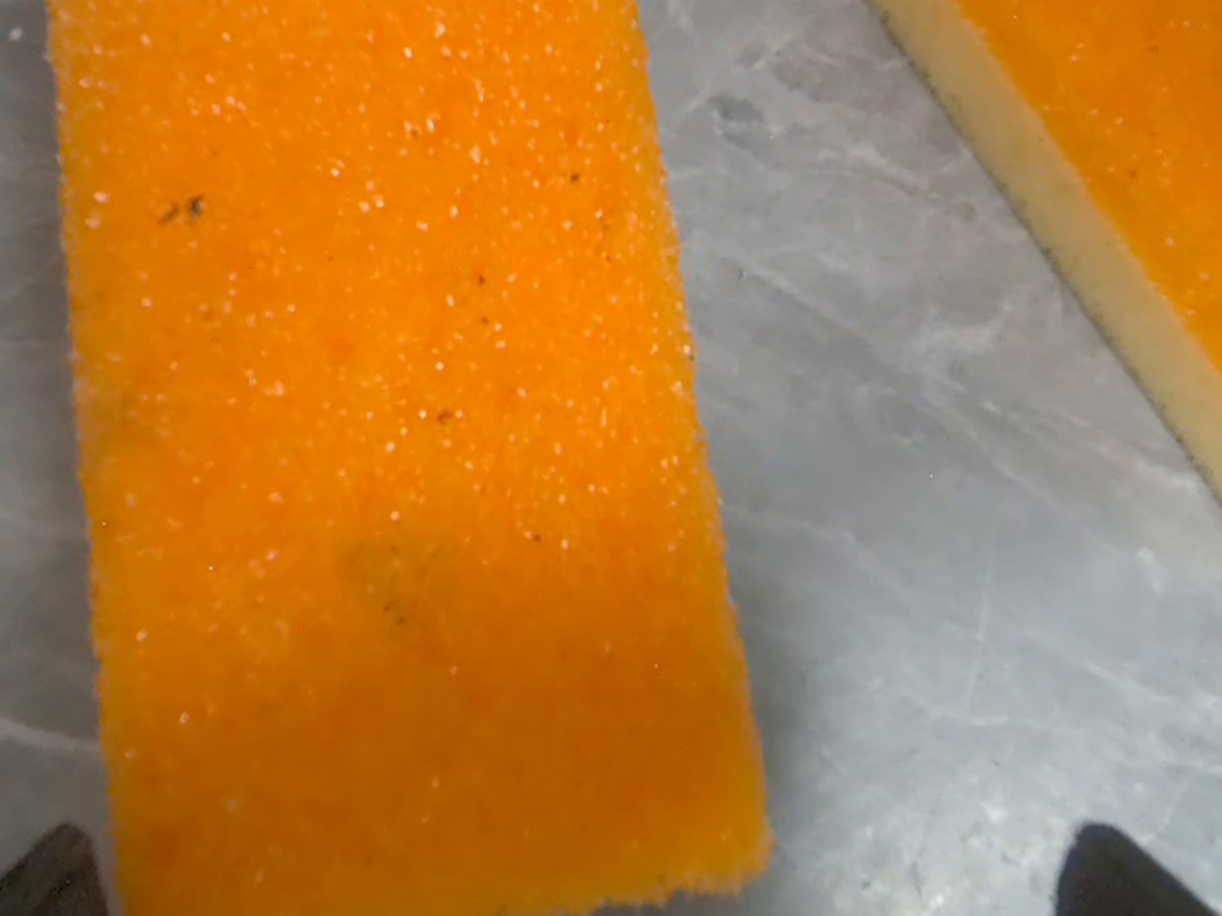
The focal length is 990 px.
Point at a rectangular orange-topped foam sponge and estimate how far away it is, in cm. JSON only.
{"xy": [430, 735], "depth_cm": 10.4}
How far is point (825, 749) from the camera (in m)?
0.129
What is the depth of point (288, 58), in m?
0.113
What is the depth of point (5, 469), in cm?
12.1
